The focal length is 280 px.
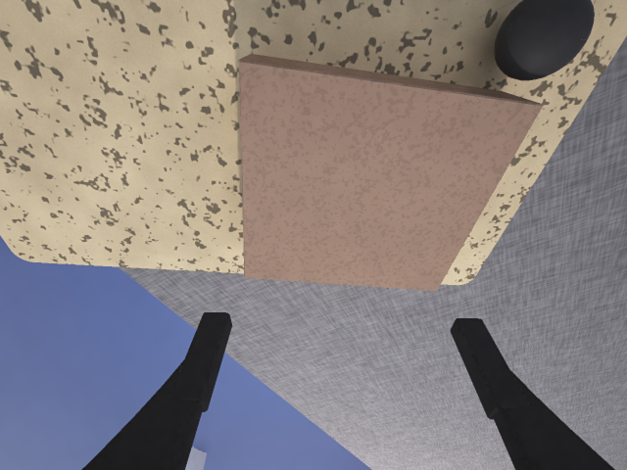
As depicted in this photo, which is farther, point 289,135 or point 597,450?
point 597,450

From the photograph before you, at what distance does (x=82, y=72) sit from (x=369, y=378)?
0.439m

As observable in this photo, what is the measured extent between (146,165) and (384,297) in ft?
0.805

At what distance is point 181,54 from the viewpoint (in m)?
0.161

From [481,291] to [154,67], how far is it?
13.35 inches

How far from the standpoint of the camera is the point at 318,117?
0.145m

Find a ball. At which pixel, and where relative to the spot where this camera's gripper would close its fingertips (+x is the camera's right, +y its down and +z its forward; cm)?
[542,36], offset (9.7, -12.3, 3.3)

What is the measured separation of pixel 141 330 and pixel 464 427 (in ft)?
5.275

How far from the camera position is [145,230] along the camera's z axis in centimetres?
23.3

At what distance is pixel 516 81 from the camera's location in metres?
0.174

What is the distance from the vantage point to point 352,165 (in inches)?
6.38

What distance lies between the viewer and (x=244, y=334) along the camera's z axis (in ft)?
1.070

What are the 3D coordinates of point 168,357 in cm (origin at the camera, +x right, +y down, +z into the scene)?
(-89.4, 75.5, 170.8)

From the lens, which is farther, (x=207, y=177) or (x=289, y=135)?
(x=207, y=177)

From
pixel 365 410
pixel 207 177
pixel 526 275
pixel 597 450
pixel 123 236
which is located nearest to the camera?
pixel 207 177

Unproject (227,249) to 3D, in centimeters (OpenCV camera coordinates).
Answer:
(-7.6, 1.3, 24.8)

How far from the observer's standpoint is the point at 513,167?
20.9cm

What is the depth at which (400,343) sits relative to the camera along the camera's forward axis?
0.346 meters

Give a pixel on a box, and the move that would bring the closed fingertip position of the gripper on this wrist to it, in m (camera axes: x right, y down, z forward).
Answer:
[366,170], offset (0.022, -0.068, 0.067)
